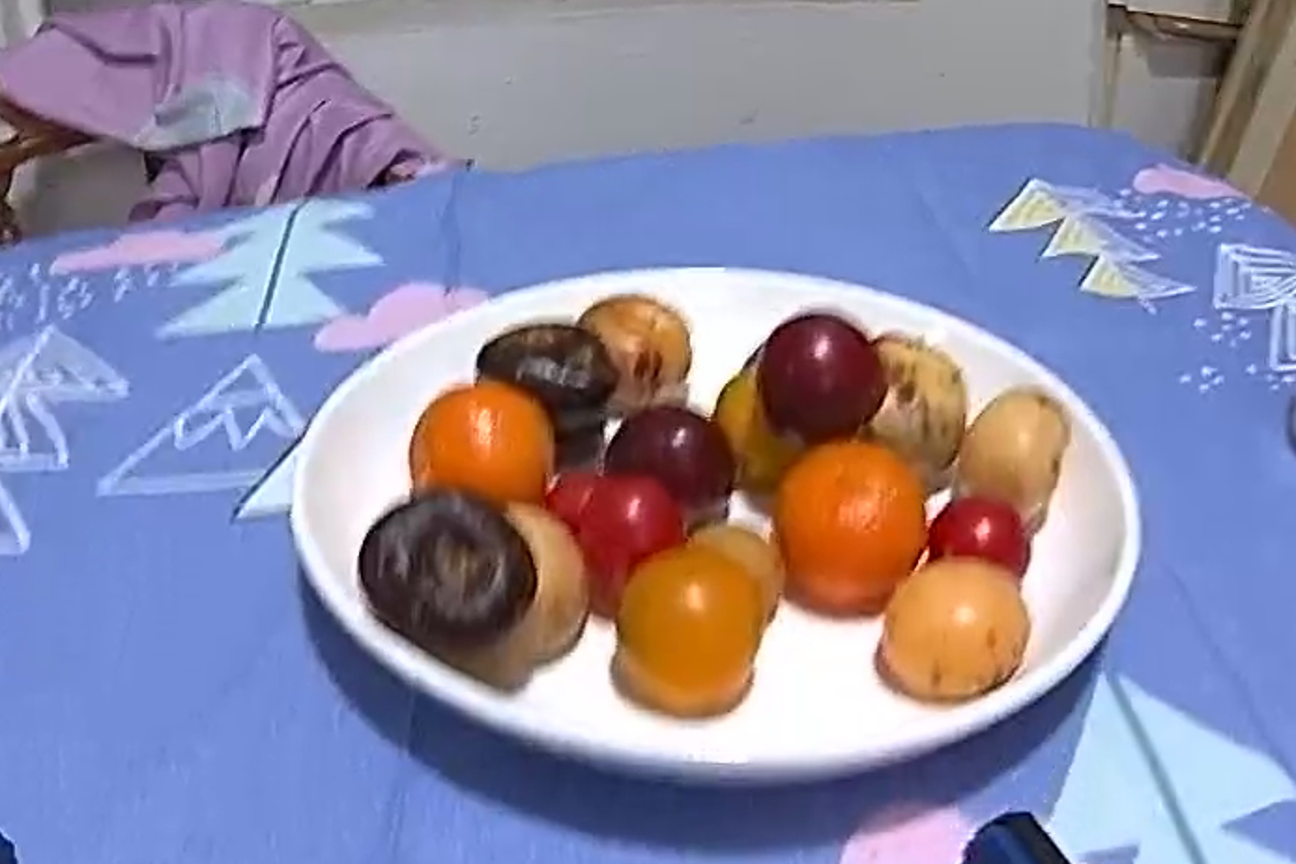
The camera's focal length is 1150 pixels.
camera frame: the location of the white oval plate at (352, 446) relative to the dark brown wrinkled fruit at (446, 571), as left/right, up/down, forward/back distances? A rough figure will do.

left by 3 centimeters, up by 4 centimeters and forward by 9 centimeters

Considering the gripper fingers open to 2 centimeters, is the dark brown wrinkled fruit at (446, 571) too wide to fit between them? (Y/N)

Y

